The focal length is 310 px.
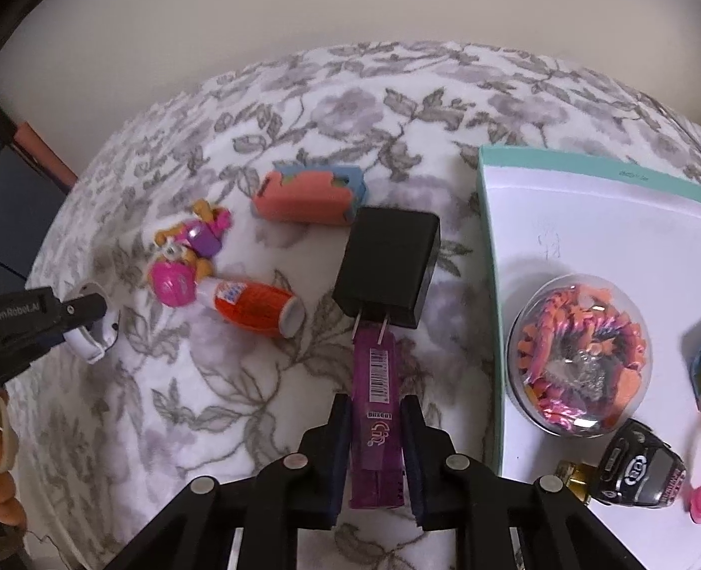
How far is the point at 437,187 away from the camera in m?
0.183

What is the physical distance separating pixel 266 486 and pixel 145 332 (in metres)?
0.196

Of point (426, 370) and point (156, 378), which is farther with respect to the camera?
point (156, 378)

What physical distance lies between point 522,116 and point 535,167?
8.7cm

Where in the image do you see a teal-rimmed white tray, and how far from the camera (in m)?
(601, 228), 0.140 m

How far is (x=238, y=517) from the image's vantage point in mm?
58

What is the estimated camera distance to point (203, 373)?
0.561 ft

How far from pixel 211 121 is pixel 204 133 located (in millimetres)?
28

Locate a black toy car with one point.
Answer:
[638,476]

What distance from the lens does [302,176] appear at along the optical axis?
0.188 m

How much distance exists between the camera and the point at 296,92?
0.289 metres

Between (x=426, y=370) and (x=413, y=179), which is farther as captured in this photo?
(x=413, y=179)

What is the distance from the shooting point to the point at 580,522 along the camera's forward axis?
39mm

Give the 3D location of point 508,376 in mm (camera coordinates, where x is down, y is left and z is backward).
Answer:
(37, -66, -112)

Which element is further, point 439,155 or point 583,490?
point 439,155

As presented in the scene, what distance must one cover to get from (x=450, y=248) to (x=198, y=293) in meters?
0.154

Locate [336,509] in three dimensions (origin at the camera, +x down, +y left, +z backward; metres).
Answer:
(0.056, 0.004, -0.063)

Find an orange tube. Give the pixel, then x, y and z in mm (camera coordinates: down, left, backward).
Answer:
(256, 305), at (10, 49, -156)

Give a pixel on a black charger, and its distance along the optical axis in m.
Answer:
(390, 265), 0.137 m

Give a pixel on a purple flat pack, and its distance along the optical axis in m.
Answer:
(375, 405), 0.116 m

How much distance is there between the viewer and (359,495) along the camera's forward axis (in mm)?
95

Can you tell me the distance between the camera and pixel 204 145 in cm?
29.6

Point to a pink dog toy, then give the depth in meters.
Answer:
(186,259), 0.182 meters
